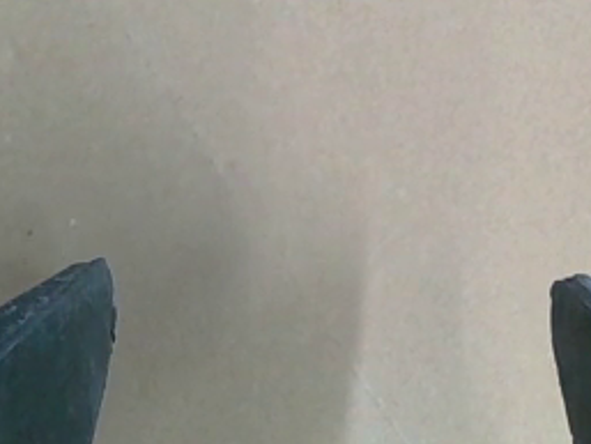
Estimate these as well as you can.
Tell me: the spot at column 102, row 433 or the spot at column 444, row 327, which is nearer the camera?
spot at column 102, row 433
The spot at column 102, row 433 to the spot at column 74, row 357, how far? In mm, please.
48
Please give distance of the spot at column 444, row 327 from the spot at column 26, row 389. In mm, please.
117
